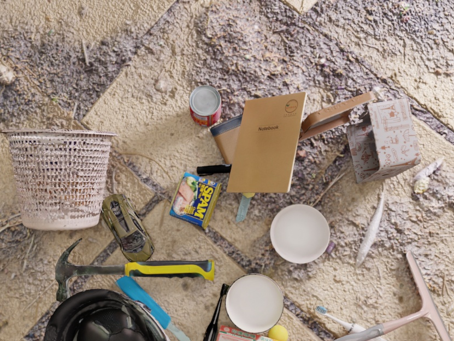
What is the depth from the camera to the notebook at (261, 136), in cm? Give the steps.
Edges: (276, 96), (259, 193)
Physical span across the line of sight ≈ 19.6 cm
Span in the image = √((276 − 259)² + (193 − 96)²) = 98 px
Focal length ≈ 500 px
Depth = focal length × physical span ÷ span in the image = 500 × 19.6 ÷ 98 = 100.0 cm
